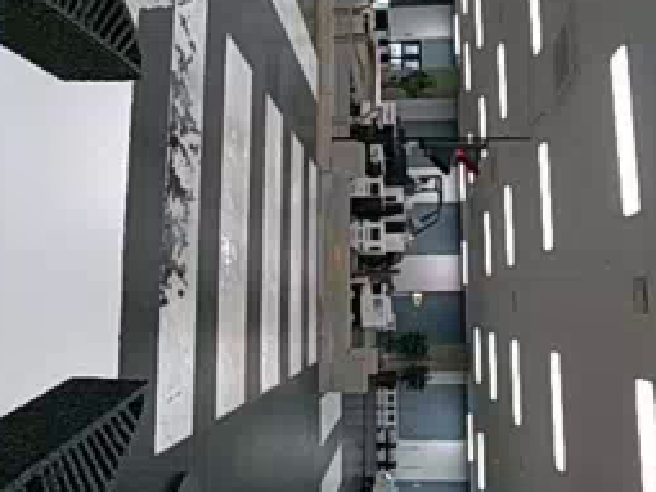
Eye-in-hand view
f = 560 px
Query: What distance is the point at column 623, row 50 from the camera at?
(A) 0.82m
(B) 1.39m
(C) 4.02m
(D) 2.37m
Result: (C)
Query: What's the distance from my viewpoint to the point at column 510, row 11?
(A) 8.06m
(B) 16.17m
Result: (A)
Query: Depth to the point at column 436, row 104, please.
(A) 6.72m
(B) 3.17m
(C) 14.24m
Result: (C)
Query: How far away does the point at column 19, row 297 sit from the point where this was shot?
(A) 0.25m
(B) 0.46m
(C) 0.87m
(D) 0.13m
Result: (B)
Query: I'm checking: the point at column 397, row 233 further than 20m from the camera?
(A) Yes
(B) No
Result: (B)
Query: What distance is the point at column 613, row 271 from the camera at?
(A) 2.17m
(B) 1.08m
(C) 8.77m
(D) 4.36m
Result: (D)
